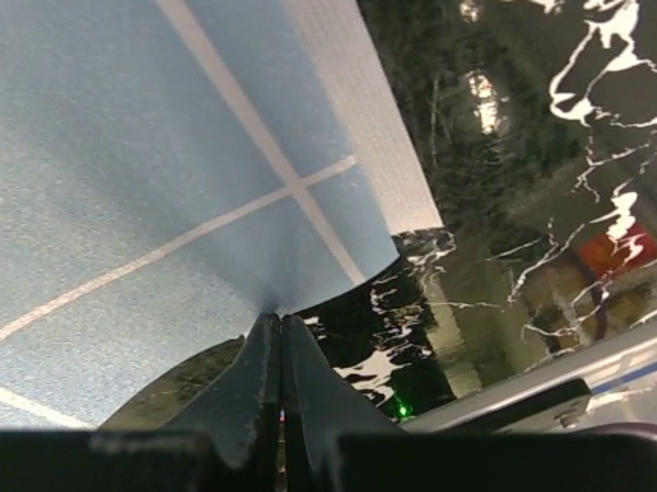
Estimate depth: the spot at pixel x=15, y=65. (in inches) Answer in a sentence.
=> The distance between the lens and the spot at pixel x=15, y=65 is 3.0 in.
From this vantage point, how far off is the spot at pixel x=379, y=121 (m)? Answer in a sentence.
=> The spot at pixel x=379, y=121 has a depth from the camera of 0.108 m.
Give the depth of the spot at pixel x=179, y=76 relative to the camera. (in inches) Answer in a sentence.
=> From the viewpoint of this photo, the spot at pixel x=179, y=76 is 3.3 in away.
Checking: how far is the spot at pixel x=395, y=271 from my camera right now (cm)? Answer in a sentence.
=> The spot at pixel x=395, y=271 sits 15.8 cm from the camera.
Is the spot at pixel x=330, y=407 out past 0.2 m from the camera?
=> No
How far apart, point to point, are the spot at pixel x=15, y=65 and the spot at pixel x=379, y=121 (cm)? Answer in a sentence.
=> Between the spot at pixel x=15, y=65 and the spot at pixel x=379, y=121, the distance is 6.0 cm.
